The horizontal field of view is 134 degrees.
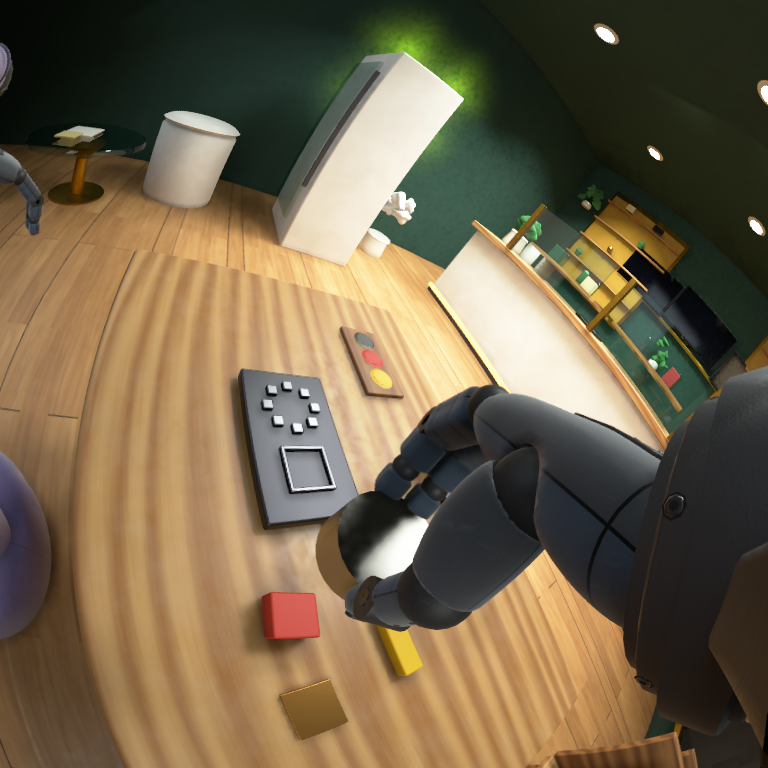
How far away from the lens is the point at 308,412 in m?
0.479

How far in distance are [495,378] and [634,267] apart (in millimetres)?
3305

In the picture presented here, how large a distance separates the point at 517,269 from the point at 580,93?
2944 millimetres

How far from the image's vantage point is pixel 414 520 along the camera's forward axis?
0.153m

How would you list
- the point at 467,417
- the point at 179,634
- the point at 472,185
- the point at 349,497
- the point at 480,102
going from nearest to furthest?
the point at 467,417, the point at 179,634, the point at 349,497, the point at 480,102, the point at 472,185

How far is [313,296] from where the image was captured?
751mm

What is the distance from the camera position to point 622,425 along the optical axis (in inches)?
81.32

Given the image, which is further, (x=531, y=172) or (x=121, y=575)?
(x=531, y=172)

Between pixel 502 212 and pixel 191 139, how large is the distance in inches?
178.13

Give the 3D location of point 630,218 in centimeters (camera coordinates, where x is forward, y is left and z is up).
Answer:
(369.0, -391.0, 262.5)

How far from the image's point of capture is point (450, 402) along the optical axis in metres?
0.135

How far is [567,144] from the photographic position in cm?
367.4

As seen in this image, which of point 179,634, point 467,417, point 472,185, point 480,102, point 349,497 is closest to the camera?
point 467,417

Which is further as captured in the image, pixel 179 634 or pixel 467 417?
pixel 179 634

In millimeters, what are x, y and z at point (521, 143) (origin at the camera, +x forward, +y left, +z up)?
(3562, -1994, 3488)

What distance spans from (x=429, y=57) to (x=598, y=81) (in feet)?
6.456

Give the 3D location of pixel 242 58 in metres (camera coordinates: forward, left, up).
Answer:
(1.832, 1.378, 3.170)

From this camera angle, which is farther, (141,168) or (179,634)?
(141,168)

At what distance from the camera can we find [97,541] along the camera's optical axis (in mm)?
213

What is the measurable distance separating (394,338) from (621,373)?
2170mm

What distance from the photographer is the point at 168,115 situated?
1.485 m

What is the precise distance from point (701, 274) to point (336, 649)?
221.72 inches

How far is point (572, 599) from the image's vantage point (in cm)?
159.9
